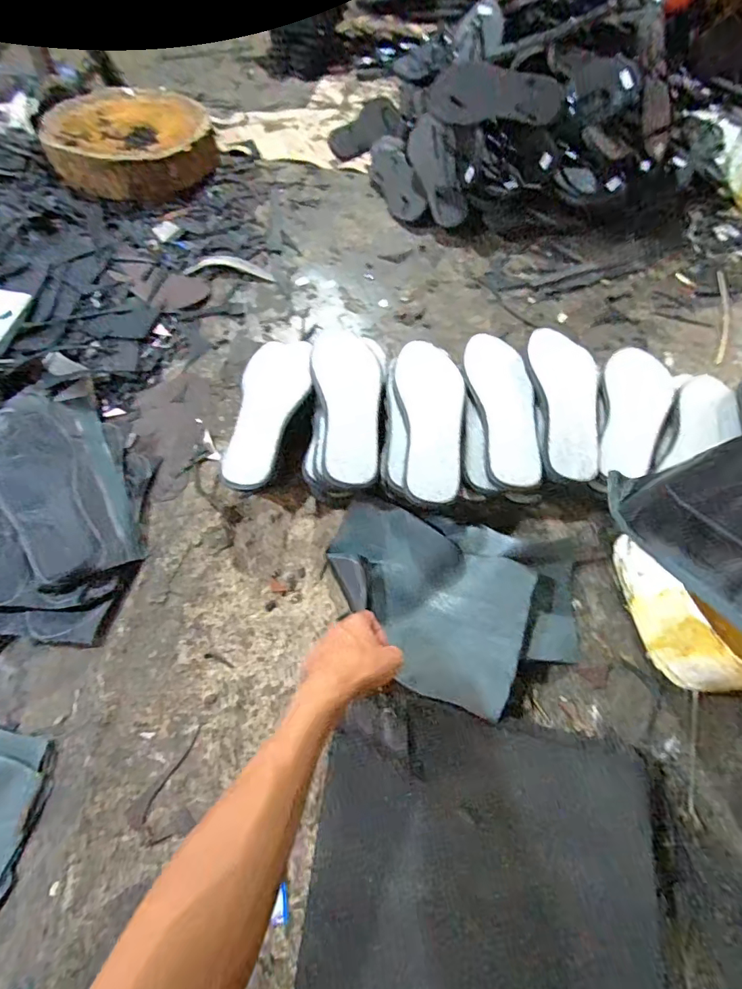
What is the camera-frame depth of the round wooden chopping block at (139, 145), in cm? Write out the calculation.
Opposite edges: (39, 141), (217, 150)
Physical size across the view ≈ 40.9 cm
Size in pixels = sqrt((217 - 39)^2 + (150 - 141)^2) = 178 px
Focal length ≈ 460 px
Distance = focal length * physical size / size in pixels = 460 * 40.9 / 178 = 105.7 cm
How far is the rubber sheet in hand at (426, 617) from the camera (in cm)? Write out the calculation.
Opposite edges: (326, 556), (523, 647)
Physical size across the view ≈ 27.0 cm
Size in pixels = sqrt((523 - 326)^2 + (647 - 556)^2) = 217 px
Distance = focal length * physical size / size in pixels = 460 * 27.0 / 217 = 57.2 cm
